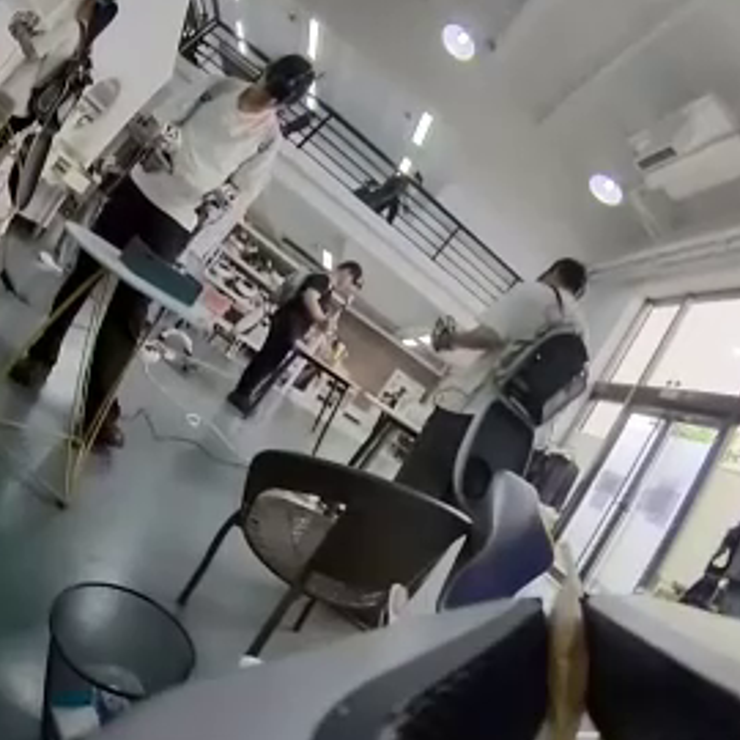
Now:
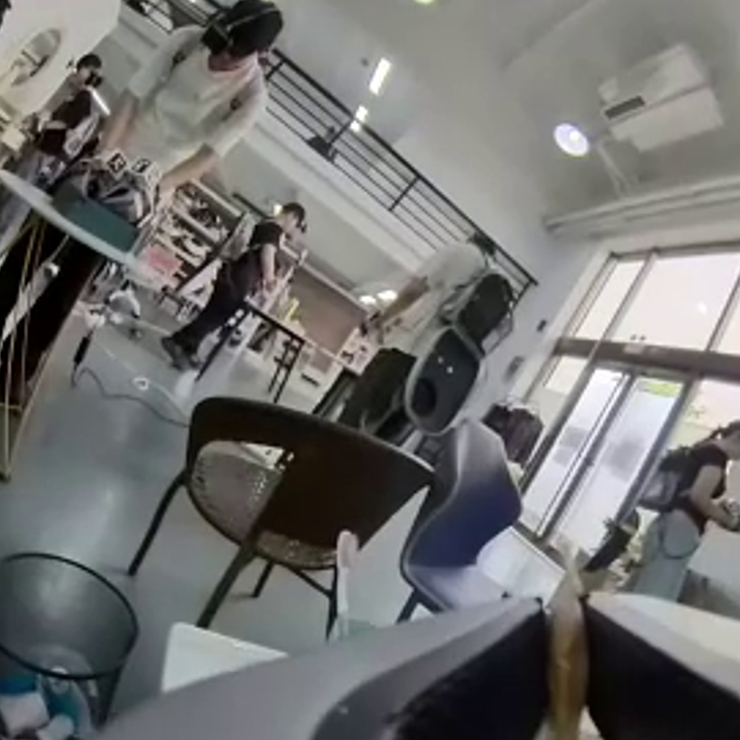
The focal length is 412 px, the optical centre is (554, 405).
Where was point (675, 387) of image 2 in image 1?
[711, 433]
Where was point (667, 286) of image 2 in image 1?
[702, 330]
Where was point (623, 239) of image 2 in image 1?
[658, 285]
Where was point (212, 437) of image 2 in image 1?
[271, 484]
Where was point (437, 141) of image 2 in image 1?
[477, 191]
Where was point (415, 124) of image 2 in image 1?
[456, 176]
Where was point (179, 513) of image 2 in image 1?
[232, 550]
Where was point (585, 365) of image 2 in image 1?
[621, 410]
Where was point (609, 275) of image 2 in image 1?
[645, 321]
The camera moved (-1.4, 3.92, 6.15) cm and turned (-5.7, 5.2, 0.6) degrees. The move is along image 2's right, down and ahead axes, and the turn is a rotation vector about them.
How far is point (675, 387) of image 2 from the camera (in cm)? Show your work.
Same point in image 1: (711, 433)
Lens distortion: small
With the camera's turn undone = (711, 433) rotated by (5.7, -5.2, -0.6) degrees = (669, 390)
Parallax in x = 669 − 675 = -6 px, too small to triangulate
Depth by eye ≈ 434.7 cm
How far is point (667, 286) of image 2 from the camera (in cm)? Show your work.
Same point in image 1: (702, 330)
Lens distortion: small
With the camera's turn undone = (702, 330) rotated by (5.7, -5.2, -0.6) degrees = (663, 288)
Parallax in x = 663 − 667 = -4 px, too small to triangulate
Depth by eye ≈ 513.4 cm
